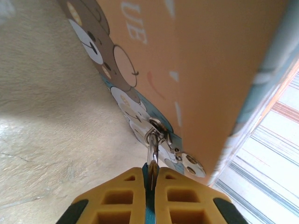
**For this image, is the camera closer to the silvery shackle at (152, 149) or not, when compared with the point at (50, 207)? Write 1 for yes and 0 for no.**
1

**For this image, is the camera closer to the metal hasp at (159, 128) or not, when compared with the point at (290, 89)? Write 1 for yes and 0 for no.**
1

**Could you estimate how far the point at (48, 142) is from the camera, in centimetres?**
The depth is 10 centimetres.

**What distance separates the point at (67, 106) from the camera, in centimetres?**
I'd say 9 centimetres.

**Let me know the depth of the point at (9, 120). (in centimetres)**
That's 8 centimetres.

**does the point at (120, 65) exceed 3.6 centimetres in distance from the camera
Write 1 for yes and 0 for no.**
1

